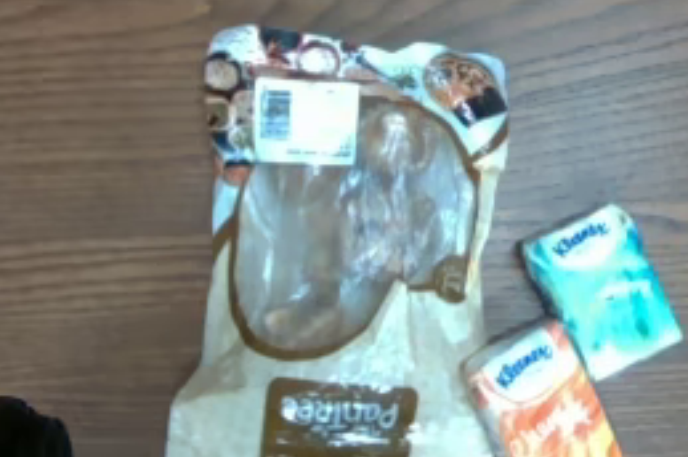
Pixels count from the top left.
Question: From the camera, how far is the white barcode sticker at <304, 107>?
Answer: Roughly 41 cm.

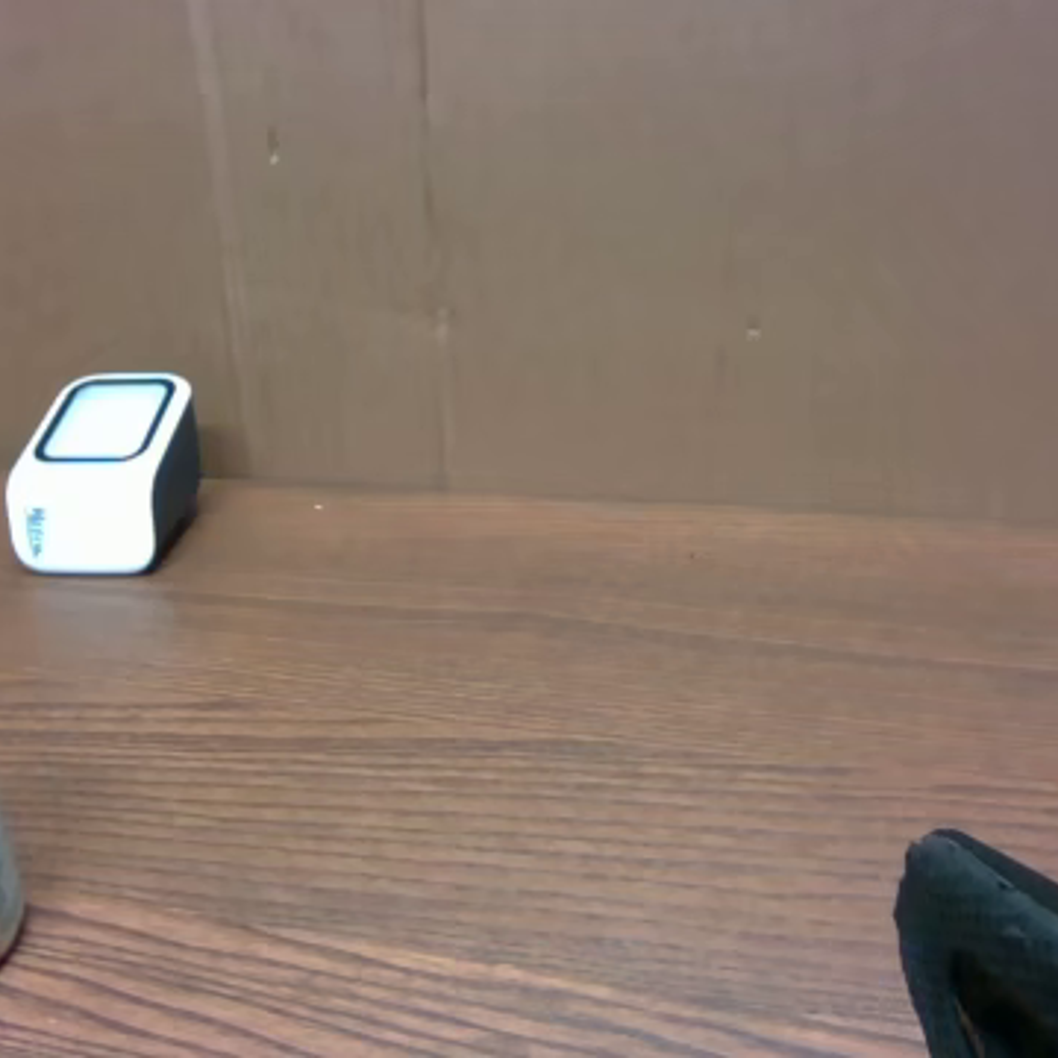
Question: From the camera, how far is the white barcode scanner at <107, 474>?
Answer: Roughly 55 cm.

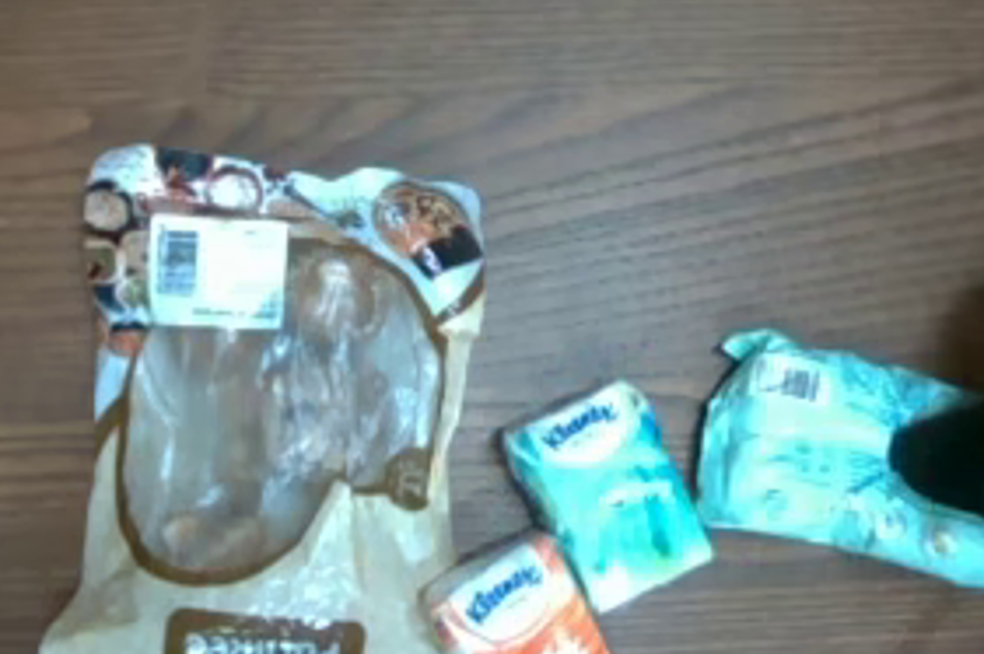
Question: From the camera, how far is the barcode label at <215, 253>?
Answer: Roughly 41 cm.

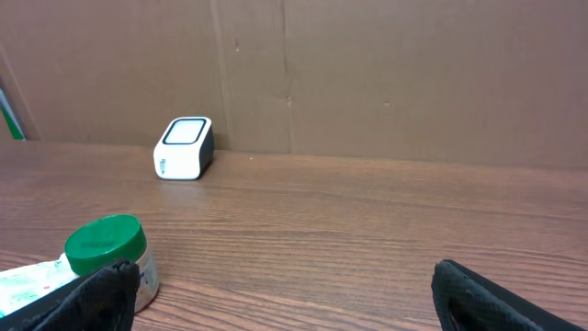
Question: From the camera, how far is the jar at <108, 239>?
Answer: Roughly 28 cm.

